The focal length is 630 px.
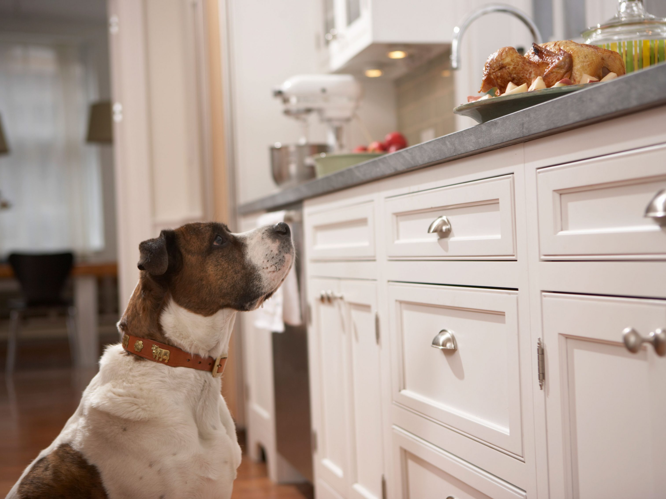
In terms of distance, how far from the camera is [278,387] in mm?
2474

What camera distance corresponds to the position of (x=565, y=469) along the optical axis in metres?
0.94

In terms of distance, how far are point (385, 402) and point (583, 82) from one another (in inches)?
34.4

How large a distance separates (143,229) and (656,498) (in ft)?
12.2

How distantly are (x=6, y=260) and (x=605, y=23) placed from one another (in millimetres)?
7425

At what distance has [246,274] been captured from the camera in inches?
58.4

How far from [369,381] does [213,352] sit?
17.2 inches

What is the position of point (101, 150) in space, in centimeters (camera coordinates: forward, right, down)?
(778, -285, -122)

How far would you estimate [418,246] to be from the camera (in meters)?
1.37

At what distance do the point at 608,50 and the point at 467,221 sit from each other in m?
0.40

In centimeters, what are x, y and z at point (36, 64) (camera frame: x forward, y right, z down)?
(758, -354, -222)

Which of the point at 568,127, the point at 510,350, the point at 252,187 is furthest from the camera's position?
the point at 252,187

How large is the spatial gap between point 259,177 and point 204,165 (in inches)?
23.6

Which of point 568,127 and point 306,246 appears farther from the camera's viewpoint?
point 306,246

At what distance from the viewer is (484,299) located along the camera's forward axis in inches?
44.8

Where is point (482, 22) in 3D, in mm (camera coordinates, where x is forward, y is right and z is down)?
(2378, 568, -864)

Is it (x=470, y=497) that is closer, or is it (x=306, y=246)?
(x=470, y=497)

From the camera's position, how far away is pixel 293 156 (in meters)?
2.75

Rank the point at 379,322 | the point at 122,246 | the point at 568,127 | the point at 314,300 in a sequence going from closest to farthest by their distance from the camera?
the point at 568,127 < the point at 379,322 < the point at 314,300 < the point at 122,246

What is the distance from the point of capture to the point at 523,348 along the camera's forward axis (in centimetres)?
104

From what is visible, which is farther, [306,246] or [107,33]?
[107,33]

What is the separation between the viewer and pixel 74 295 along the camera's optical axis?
19.8ft

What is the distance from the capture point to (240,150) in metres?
3.15
